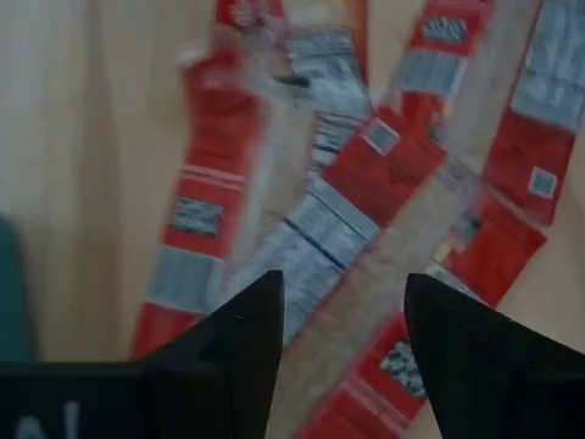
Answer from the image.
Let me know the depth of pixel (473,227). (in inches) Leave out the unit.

6.9

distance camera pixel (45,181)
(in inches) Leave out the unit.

10.1

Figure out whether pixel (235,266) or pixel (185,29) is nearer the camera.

pixel (235,266)

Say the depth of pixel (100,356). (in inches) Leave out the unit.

8.4

